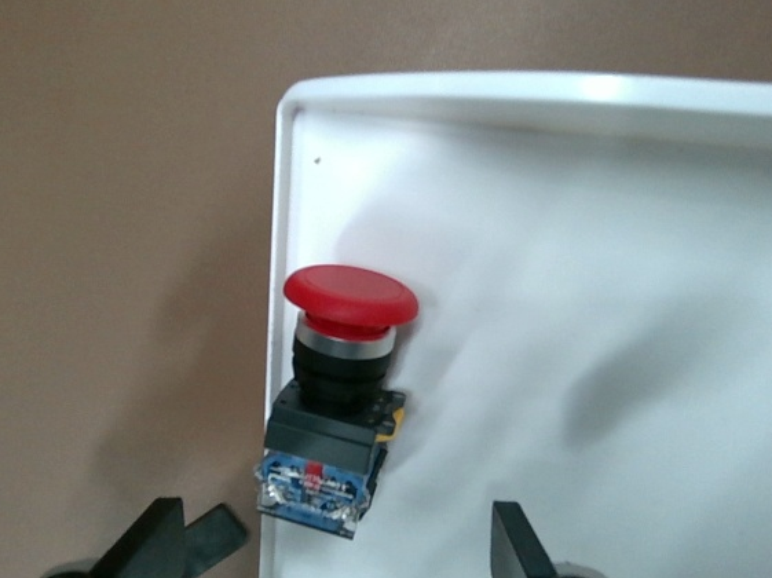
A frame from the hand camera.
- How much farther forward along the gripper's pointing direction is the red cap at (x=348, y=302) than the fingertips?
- 0.030 m.
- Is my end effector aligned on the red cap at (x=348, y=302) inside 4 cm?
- no
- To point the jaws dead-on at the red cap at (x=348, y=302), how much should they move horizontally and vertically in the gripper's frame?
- Right by 0.001 m and up by 0.063 m.
